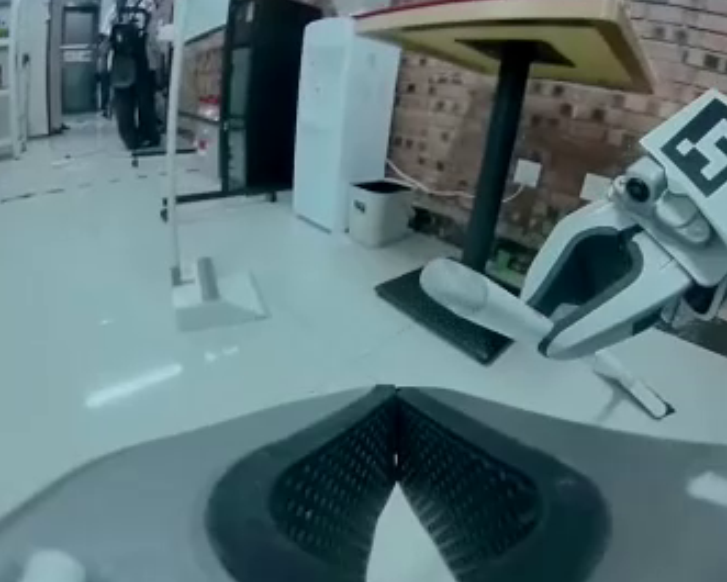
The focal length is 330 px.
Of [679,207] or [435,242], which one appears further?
[435,242]

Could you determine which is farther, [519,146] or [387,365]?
[519,146]

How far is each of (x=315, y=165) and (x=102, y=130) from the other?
3466 mm

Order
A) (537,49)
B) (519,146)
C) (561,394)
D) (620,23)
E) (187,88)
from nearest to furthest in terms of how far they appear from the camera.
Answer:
(620,23) < (537,49) < (561,394) < (519,146) < (187,88)

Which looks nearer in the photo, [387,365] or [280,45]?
[387,365]

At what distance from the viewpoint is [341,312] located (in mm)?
912

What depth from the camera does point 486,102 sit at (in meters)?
1.063

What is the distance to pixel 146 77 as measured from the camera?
2225mm

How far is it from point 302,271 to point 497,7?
0.894 meters

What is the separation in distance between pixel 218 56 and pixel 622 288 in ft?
7.268

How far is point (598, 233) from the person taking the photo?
200mm

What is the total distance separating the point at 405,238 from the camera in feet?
4.599

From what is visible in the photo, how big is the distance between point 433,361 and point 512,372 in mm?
191

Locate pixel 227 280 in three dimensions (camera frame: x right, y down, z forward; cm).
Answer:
(-38.0, -2.3, 90.7)

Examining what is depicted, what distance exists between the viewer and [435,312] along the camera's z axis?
2.926 feet

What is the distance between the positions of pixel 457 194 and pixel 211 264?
95.9 centimetres

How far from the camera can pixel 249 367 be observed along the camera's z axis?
70.8 centimetres

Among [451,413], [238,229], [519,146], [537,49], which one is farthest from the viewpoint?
[238,229]

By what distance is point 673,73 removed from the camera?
61.2 centimetres

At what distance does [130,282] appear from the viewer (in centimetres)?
90.4

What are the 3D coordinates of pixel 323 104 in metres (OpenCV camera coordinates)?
(-0.162, -0.710, 1.145)

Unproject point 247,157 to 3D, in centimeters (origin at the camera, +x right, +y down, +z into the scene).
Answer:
(-60.4, -66.5, 156.4)

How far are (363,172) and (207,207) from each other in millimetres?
775
